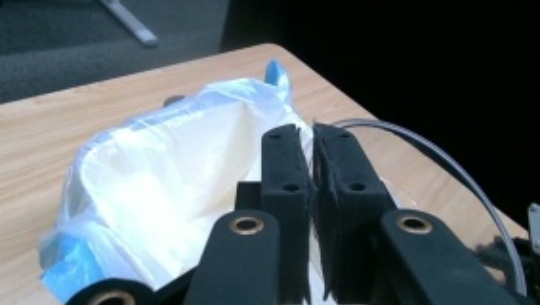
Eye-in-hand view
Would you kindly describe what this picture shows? A black two-fingered gripper is held over a light wooden table, next to an open container lined with a white and blue plastic bag, with a thin curved cable or tube on the right.
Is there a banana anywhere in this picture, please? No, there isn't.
State how much farther from the camera pixel (x=195, y=35) is than the blue-edged plastic bag at (x=145, y=185). 65.7 inches
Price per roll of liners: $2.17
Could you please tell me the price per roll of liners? $2.17
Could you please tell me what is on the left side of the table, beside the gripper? A bin lined with a plastic bag
So how far away from us is pixel (x=388, y=180) in this picture? 20.5 inches
